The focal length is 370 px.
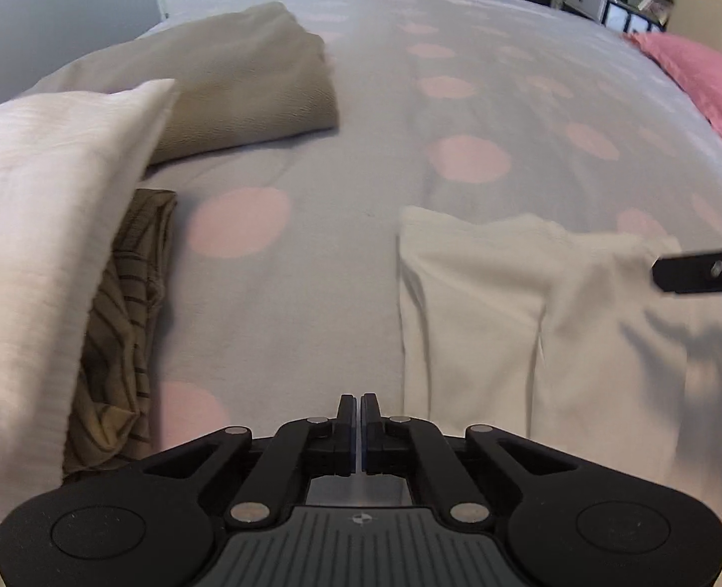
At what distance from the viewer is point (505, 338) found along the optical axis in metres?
0.176

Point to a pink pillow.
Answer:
[705,85]

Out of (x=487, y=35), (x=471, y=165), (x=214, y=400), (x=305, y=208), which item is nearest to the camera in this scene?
(x=214, y=400)

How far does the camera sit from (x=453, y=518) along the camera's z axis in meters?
0.055

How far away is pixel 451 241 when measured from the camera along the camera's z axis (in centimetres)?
20.5

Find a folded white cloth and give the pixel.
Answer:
[33,240]

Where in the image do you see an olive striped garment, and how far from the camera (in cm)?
(124, 331), 14.4 cm

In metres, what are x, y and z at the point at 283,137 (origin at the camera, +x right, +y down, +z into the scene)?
(-0.065, -0.132, 0.289)

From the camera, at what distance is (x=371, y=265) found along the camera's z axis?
0.217 m

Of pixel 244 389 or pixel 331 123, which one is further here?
pixel 331 123

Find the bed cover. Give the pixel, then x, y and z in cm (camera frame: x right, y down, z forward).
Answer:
(359, 260), at (-0.1, -1.9, 21.9)

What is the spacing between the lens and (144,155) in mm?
160

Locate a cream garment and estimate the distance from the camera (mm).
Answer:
[534, 321], 179 mm

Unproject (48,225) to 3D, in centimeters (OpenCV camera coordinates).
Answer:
(-11.4, -2.7, 9.9)

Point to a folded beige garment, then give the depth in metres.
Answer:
(239, 85), 0.269 metres

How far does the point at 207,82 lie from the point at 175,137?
0.057m

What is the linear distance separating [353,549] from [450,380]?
0.412ft

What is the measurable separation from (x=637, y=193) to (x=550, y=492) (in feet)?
1.165

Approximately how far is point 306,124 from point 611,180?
28.8cm

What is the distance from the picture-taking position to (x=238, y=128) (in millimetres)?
268

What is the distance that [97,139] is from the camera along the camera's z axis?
0.123m

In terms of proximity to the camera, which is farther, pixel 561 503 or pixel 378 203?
pixel 378 203

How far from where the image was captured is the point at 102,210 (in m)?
0.124
